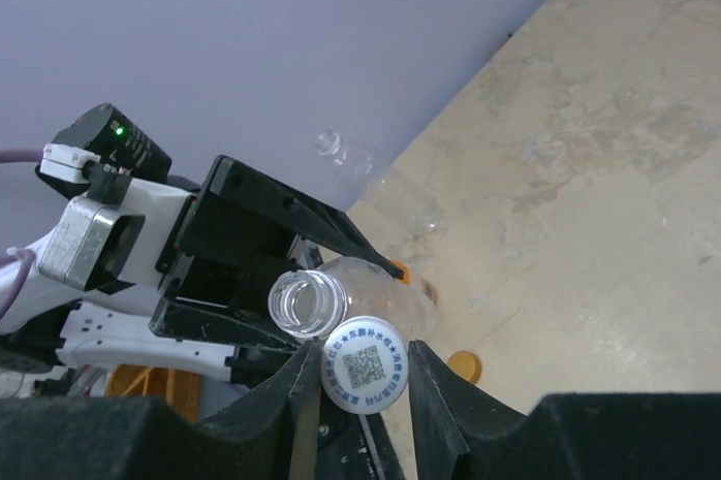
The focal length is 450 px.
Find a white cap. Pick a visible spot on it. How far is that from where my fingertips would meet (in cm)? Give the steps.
Where the fingertips would meet: at (366, 348), depth ≈ 14.6 cm
White cap: at (364, 363), depth ≈ 13.1 cm
Forward = object depth - fingertip depth = 13.1 - 14.6 = -1.5 cm
Right of the fingertips ≈ 0.0 cm
Down from the fingertips ≈ 0.1 cm
Straight-line distance = sqrt(forward^2 + right^2 + down^2) = sqrt((-1.5)^2 + 0.0^2 + 0.1^2) = 1.5 cm
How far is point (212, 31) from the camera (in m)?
0.627
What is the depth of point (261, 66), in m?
0.672
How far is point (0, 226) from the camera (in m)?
0.691
